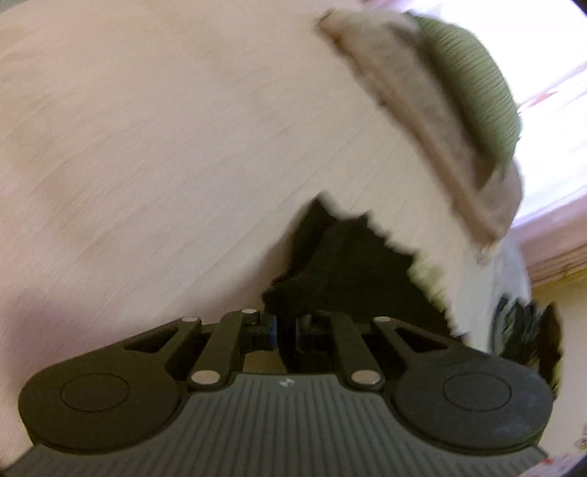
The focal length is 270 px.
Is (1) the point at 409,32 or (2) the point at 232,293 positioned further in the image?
(1) the point at 409,32

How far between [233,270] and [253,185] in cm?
8.2

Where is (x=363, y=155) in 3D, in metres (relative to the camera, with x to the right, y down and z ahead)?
(0.106, -0.124, 0.380)

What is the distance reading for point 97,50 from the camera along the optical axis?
172mm

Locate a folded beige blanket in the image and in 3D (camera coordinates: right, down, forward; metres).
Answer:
(422,110), at (0.283, -0.280, 0.496)

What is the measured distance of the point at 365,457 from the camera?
0.131ft

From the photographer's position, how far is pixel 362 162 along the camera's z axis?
373 mm

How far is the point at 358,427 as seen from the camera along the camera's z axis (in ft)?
0.158

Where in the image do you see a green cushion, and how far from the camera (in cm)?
[477, 81], 42.0 cm

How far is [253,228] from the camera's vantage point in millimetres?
230

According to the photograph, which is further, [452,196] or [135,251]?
[452,196]

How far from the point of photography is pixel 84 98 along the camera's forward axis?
0.160m

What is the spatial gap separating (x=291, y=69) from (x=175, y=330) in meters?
0.388

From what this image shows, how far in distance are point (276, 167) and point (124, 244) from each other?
0.536 feet

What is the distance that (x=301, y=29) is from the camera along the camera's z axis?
0.412 m

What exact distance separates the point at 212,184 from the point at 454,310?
0.463 meters

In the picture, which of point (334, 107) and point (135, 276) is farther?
point (334, 107)

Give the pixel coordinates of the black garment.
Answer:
(352, 272)

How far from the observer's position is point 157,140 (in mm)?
196

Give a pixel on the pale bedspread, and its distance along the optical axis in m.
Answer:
(154,139), 0.195 m

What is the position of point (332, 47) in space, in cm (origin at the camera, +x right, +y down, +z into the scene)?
(8.5, -39.4, 45.5)
